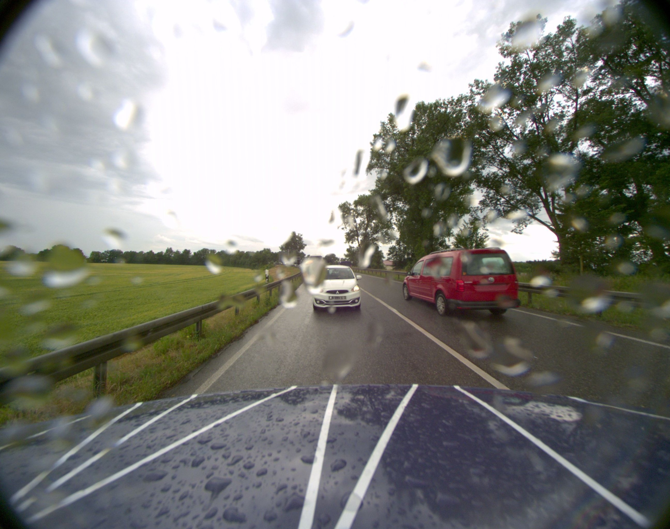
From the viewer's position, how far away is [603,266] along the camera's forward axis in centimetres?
2520

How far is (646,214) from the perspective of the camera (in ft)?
90.5

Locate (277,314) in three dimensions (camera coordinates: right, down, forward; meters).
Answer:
(-2.00, 1.61, 7.95)

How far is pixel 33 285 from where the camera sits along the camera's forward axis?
26.9 meters

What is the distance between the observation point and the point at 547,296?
4242mm

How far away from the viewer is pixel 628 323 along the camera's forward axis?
6.13m

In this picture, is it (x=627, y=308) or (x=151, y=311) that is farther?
(x=151, y=311)

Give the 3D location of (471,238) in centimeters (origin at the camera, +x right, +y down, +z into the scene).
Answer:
(1354, -285, 2358)

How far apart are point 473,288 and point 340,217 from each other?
201 ft

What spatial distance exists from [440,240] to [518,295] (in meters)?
61.5

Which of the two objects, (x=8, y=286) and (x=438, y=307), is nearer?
(x=438, y=307)

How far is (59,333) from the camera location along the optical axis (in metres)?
8.91

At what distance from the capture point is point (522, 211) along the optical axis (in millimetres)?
31709

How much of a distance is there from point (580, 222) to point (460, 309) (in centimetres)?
1471

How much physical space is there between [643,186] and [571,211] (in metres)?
21.9

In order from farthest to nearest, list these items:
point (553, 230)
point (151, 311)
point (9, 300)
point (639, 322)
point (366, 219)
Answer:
point (366, 219) > point (9, 300) > point (553, 230) > point (151, 311) > point (639, 322)

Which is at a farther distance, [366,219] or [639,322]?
[366,219]

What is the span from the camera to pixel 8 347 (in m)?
7.21

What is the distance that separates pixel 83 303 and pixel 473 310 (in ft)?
77.5

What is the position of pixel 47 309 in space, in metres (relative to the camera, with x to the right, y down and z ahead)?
(-17.08, 2.52, 13.94)

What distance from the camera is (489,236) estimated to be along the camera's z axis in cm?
2310

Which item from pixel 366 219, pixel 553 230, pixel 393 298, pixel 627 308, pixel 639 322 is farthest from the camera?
pixel 366 219

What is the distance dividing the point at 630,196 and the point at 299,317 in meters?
44.2
